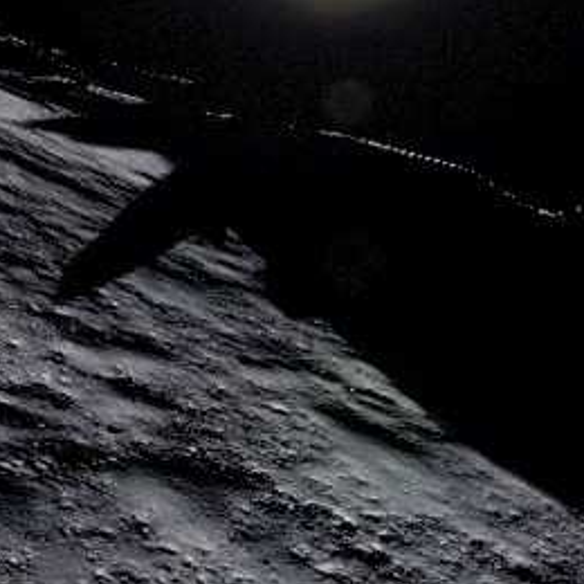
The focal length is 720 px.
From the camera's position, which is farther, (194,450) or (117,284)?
(117,284)

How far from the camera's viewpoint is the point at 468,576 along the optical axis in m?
5.60

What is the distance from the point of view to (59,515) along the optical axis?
454cm

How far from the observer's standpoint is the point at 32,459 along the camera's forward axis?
496cm

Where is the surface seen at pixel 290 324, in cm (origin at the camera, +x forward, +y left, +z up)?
(1019, -2, -37)

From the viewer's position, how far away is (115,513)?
4.75m

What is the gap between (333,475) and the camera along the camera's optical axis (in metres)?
6.33

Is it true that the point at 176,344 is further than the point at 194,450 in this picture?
Yes

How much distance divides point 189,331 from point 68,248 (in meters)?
2.35

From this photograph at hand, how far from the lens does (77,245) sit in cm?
988

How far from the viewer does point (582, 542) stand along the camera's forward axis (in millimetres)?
6921

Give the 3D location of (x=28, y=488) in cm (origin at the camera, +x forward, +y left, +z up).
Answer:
(467, 154, -111)

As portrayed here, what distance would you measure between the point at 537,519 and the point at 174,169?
51.2 feet

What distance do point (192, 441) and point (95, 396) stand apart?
2.81 ft

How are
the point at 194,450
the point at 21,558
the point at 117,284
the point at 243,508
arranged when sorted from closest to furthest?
the point at 21,558 < the point at 243,508 < the point at 194,450 < the point at 117,284

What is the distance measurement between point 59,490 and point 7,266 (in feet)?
13.3

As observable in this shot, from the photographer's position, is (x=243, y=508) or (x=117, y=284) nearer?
(x=243, y=508)

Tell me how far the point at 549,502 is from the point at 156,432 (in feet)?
13.6

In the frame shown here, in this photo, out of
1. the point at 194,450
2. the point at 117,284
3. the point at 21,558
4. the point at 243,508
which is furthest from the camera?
the point at 117,284

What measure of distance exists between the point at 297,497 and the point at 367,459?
1304 millimetres

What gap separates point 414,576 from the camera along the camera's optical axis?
5328mm

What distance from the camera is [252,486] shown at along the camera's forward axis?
566 centimetres

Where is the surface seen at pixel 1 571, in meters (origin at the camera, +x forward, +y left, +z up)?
(3.98, 1.41, -1.33)
